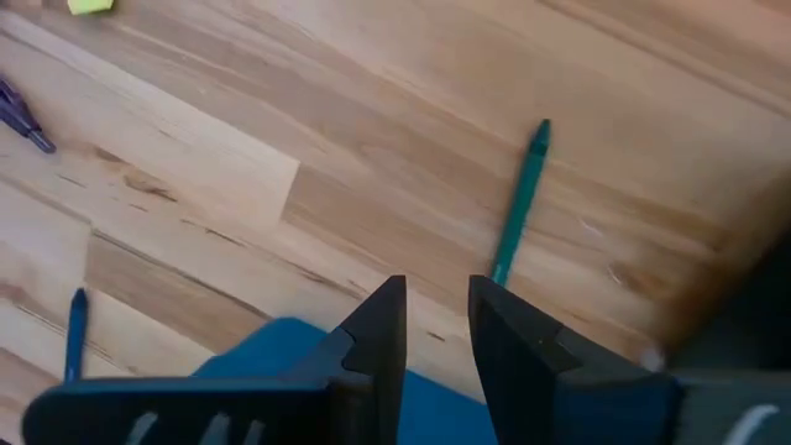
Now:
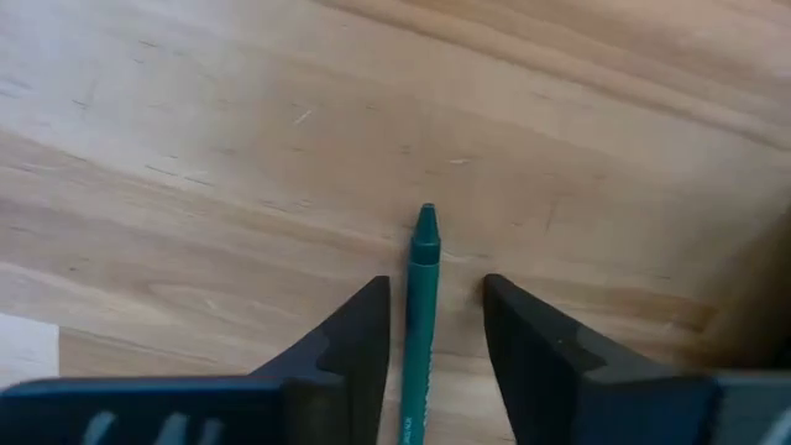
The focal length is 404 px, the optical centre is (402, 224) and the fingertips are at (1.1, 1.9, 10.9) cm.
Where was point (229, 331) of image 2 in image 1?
[400, 185]
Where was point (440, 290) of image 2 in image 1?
[540, 179]
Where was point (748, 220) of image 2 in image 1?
[764, 170]
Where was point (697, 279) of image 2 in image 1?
[719, 208]
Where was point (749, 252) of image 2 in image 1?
[762, 195]
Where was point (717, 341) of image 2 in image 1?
[731, 261]
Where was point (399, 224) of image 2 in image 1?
[525, 131]
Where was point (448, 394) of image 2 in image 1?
[526, 262]
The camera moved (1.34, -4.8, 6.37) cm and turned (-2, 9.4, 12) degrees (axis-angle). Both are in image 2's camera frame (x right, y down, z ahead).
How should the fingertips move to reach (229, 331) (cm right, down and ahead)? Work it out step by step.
Match in image 1: (400, 185)
Lens distortion: small
Corrected for the turn = (400, 185) rotated by (2, -9.4, -12) degrees = (324, 178)
Shift in y = 178 - 331 = -153 px
Pixels from centre = 178 - 224 = -46 px
Depth = (focal length · move down - pixels from centre · move ahead) / shift = (404 · (-4.8) - (-46) · 6.37) / (-153) = (-1939.2 - (-293.02)) / (-153) = -1646.18 / (-153) = 10.8 cm
Right of the camera = (x - centre x) · depth / focal length = (229 - 402) · 10.8 / 404 = -4.6 cm
Down from the camera = (y - centre y) · depth / focal length = (331 - 224) · 10.8 / 404 = 2.9 cm
Offset = (right, down, depth) - fingertips = (-4.6, 2.9, 10.8) - (1.1, 1.9, 10.9) = (-5.7, 1.0, -0.1) cm
Between the fingers? no
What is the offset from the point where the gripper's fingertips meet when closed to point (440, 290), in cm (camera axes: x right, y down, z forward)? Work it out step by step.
Match in image 1: (540, 179)
Lens distortion: small
Corrected for the turn = (540, 179) rotated by (2, -9.4, -12) degrees = (457, 147)
Shift in y = 147 - 290 = -143 px
Pixels from centre = 147 - 224 = -77 px
Depth = (focal length · move down - pixels from centre · move ahead) / shift = (404 · (-4.8) - (-77) · 6.37) / (-143) = (-1939.2 - (-490.49)) / (-143) = -1448.71 / (-143) = 10.1 cm
Right of the camera = (x - centre x) · depth / focal length = (440 - 402) · 10.1 / 404 = 1.0 cm
Down from the camera = (y - centre y) · depth / focal length = (290 - 224) · 10.1 / 404 = 1.7 cm
Offset = (right, down, depth) - fingertips = (1.0, 1.7, 10.1) - (1.1, 1.9, 10.9) = (-0.1, -0.2, -0.8) cm
Between the fingers? yes
